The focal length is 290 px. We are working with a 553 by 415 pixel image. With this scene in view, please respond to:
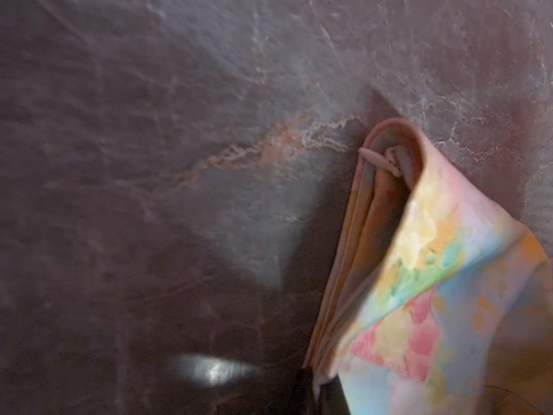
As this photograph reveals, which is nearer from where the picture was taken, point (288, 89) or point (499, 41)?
point (288, 89)

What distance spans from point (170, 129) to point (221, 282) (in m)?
0.039

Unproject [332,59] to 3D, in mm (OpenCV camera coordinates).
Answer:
(18, -44, 92)

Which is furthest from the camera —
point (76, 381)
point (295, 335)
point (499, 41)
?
point (499, 41)

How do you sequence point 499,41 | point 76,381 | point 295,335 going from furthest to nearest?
point 499,41
point 295,335
point 76,381

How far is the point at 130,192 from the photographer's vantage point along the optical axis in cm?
6.9

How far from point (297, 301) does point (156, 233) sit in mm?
48

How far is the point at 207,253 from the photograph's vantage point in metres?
0.078

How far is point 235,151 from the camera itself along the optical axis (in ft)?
0.260

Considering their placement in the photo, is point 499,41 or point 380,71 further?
point 499,41

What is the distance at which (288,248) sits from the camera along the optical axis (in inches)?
3.57

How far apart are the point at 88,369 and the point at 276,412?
0.058 meters

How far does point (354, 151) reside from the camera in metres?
0.100

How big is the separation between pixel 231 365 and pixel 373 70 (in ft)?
0.336

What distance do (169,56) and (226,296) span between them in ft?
0.187

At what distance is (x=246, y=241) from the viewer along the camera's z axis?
83mm

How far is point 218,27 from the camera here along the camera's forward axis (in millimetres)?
74

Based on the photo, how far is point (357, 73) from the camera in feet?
0.320

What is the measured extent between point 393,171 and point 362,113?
24mm

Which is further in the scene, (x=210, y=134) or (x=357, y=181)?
(x=357, y=181)

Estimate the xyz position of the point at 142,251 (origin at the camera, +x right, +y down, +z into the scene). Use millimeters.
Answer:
(-30, 10, 71)

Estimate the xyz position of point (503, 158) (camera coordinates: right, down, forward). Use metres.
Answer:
(0.143, -0.029, 0.164)

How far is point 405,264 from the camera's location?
7.8 centimetres
